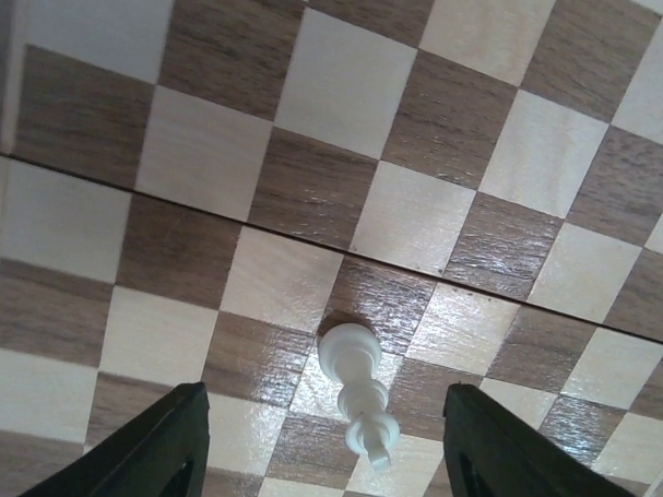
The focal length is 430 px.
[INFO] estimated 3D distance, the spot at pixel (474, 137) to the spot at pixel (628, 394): 4.5 inches
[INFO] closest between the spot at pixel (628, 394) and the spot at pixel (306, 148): the spot at pixel (306, 148)
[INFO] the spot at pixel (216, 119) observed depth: 4.4 inches
